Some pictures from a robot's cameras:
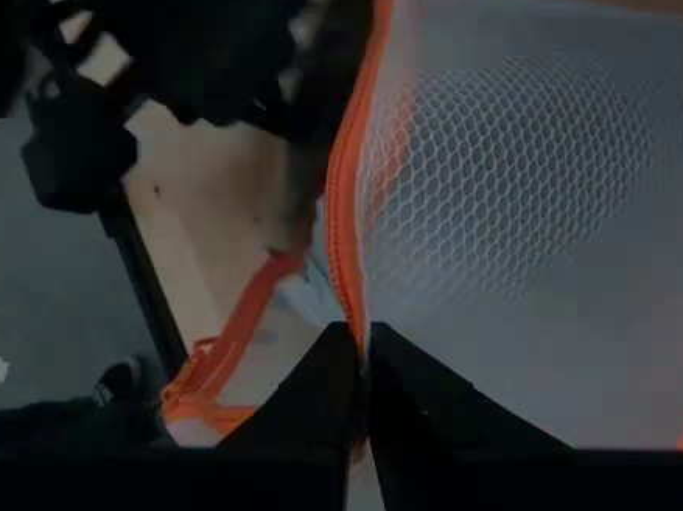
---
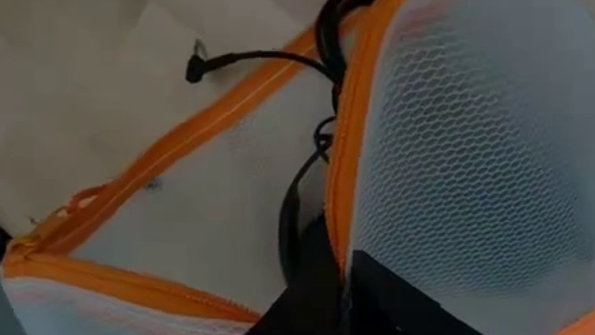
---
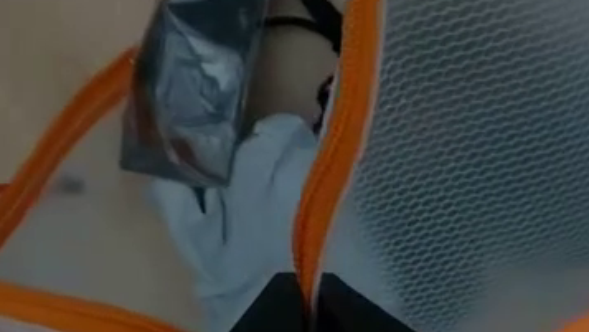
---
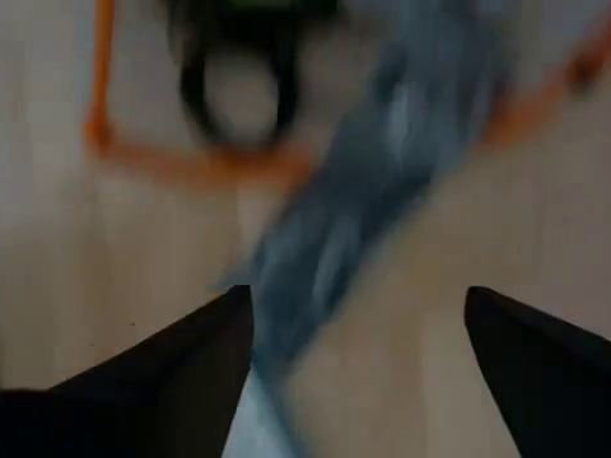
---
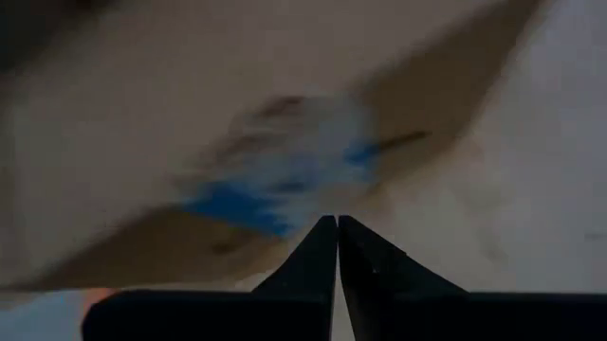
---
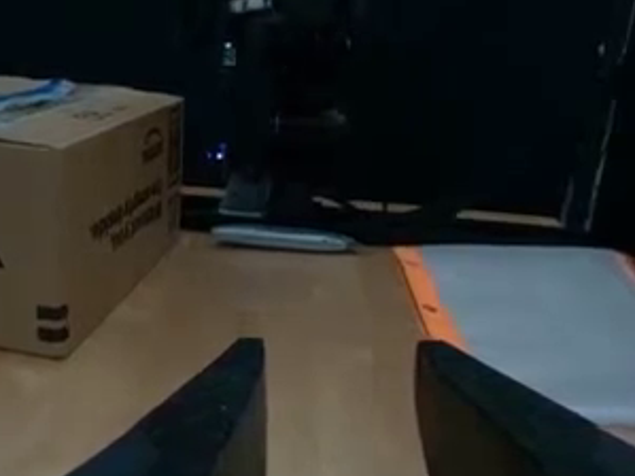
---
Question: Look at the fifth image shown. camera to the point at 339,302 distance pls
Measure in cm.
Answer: 22.6 cm

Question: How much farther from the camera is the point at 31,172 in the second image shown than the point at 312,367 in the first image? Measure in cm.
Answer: 22.4 cm

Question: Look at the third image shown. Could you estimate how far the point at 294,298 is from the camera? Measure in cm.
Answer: 8.8 cm

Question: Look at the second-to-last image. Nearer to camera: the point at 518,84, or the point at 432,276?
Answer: The point at 432,276

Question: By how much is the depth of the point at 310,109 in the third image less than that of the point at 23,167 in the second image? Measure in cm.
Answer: 5.5 cm

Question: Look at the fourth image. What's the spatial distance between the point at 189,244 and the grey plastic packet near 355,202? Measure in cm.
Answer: 9.7 cm

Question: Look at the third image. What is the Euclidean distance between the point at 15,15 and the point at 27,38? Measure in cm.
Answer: 1.3 cm

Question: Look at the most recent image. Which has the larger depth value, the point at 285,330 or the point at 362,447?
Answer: The point at 285,330

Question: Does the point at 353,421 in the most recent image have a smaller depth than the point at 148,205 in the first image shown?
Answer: No

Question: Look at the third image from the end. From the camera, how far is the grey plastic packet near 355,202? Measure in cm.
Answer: 21.5 cm

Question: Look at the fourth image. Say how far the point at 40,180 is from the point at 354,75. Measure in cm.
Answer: 19.8 cm

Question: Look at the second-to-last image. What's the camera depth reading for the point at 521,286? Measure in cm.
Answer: 20.5 cm

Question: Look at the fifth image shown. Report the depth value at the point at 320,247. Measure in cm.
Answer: 7.7 cm

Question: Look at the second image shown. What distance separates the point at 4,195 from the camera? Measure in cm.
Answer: 31.1 cm

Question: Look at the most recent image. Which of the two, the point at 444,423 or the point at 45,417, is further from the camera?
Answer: The point at 45,417

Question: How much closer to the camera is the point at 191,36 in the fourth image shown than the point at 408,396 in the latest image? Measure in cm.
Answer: 23.0 cm

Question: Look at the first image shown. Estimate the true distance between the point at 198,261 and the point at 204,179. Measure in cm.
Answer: 5.4 cm

